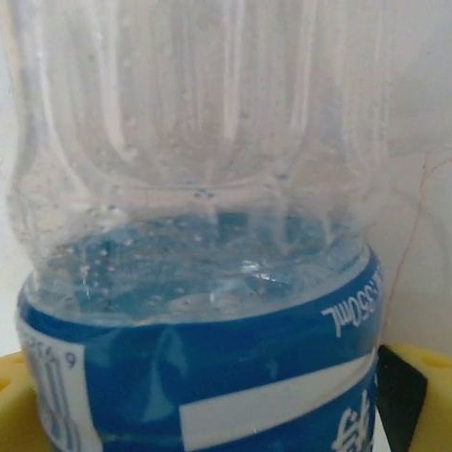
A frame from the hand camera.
Q1. If you extend the line from the bottle @ x=197, y=184 through the white label @ x=55, y=362 beyond the white label @ x=55, y=362, does it keep heading left or right horizontally?
Options: left | right
A1. left

Q2. Along the image's horizontal, which way should someone push the white label @ x=55, y=362 to move it toward the bottle @ x=197, y=184, right or left?
Options: left | right
A2. right

Q3. In 'the bottle @ x=197, y=184 is ___ the camera than the white label @ x=55, y=362', which phrase, closer to or farther from, would make the sentence right?
Options: farther from | closer to
A3. farther from

